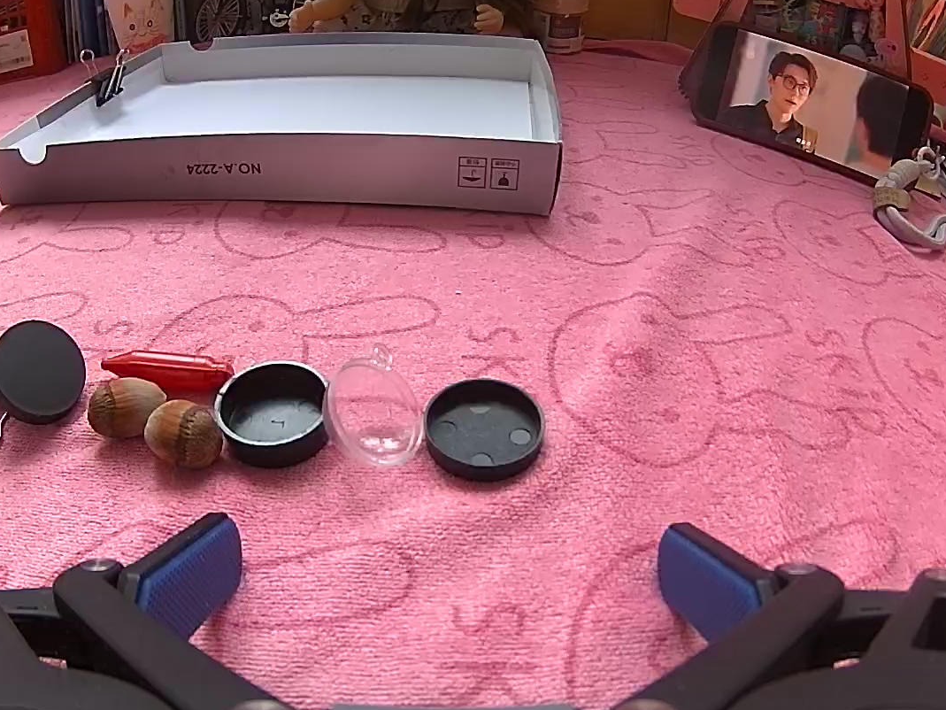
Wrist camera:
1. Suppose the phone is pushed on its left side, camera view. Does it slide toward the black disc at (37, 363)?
no
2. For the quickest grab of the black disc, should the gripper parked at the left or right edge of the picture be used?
left
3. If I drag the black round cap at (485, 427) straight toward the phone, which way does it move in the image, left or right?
right
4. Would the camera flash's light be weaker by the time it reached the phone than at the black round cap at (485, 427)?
yes
